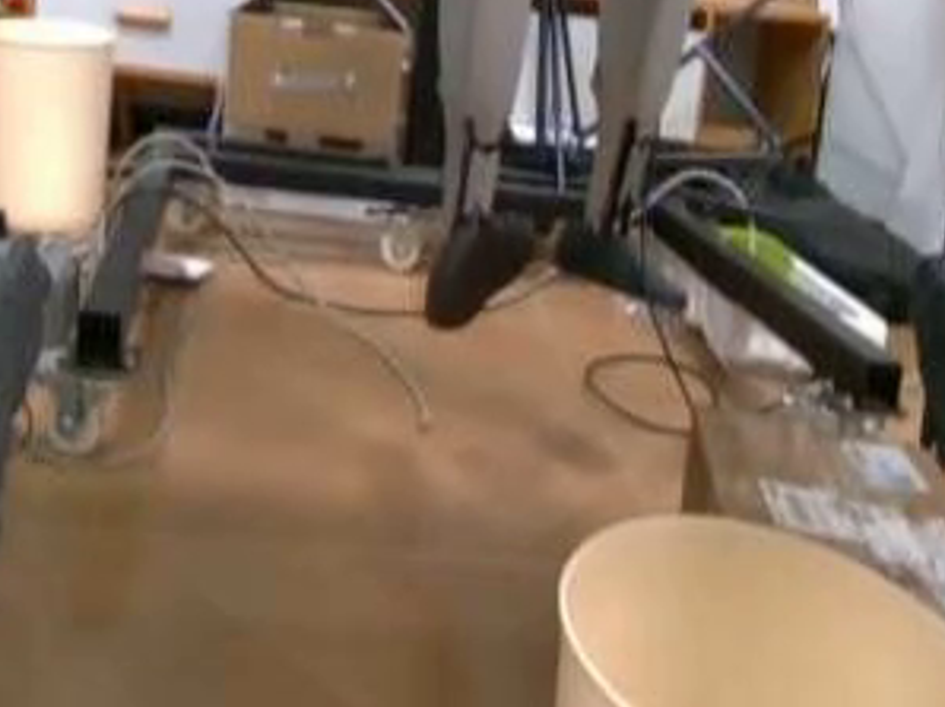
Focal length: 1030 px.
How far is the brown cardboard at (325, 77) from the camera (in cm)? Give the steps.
Actual size ≈ 35.5 cm
Endpoints: (233, 68), (404, 86)
Size in pixels = √((404 − 233)² + (86 − 68)²) = 172 px
Distance = focal length × actual size / size in pixels = 1030 × 35.5 / 172 = 212.6 cm
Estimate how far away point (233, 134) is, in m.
2.17
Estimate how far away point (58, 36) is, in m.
1.87
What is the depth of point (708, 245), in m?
1.78
